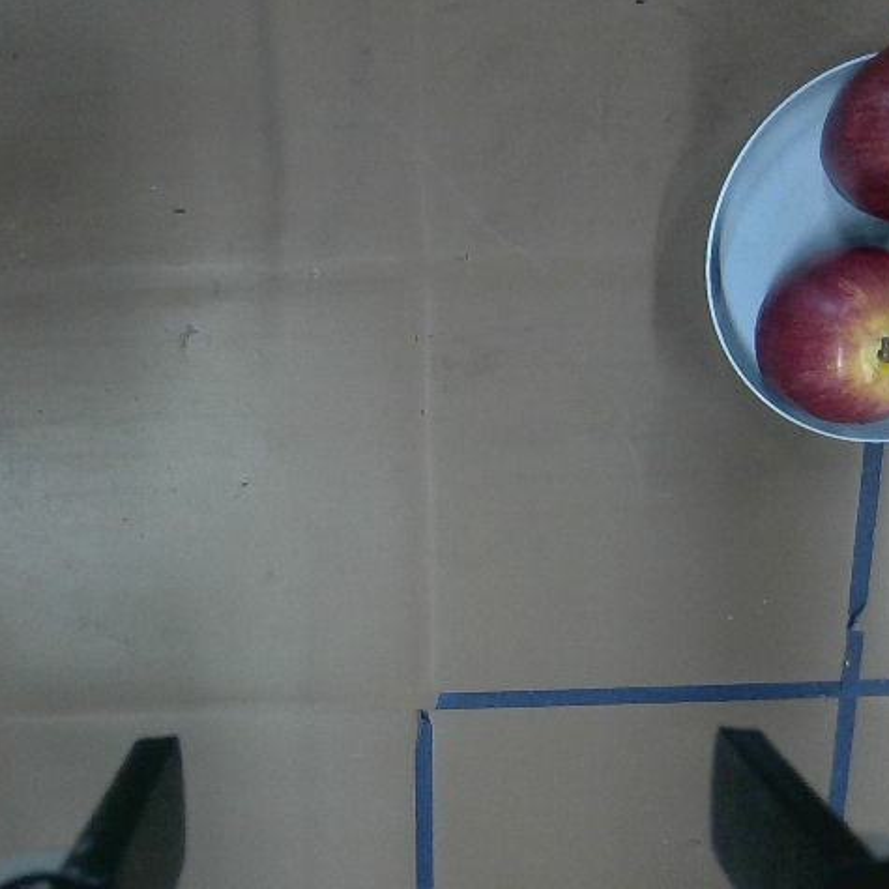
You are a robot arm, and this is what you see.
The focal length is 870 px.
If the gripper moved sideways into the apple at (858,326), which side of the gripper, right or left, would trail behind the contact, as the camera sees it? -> Left
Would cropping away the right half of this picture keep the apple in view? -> No
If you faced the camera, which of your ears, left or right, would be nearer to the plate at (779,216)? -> Left
